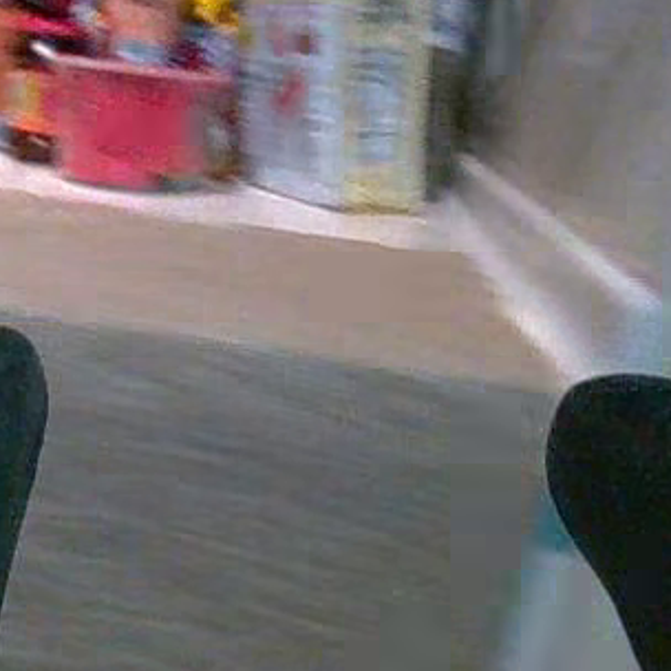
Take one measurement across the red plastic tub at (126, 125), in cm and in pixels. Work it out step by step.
Actual span ~ 10.9 cm
Edges: (58, 117), (220, 137)
Span in pixels = sqrt((220 - 58)**2 + (137 - 117)**2) = 163 px
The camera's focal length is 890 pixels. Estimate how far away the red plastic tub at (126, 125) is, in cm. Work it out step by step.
Depth = focal length * actual span / span in pixels = 890 * 10.9 / 163 = 59.5 cm
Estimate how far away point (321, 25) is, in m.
0.582
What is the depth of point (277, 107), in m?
0.639
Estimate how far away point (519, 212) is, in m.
0.501
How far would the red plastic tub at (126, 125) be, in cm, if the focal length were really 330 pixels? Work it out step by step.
Depth = focal length * actual span / span in pixels = 330 * 10.9 / 163 = 22.1 cm
